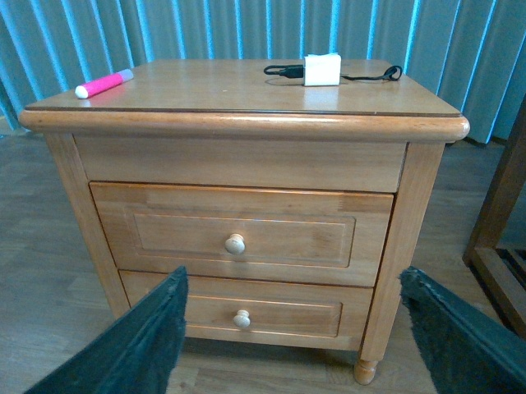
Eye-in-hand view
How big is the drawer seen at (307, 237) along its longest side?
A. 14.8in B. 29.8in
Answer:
A.
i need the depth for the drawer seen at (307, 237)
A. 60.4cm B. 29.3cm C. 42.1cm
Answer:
C.
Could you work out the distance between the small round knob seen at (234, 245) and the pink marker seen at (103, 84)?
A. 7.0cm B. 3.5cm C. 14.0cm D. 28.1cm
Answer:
D.
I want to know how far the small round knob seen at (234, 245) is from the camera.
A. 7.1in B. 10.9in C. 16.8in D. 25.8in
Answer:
C.
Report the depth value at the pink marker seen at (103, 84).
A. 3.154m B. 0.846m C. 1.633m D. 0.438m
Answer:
D.
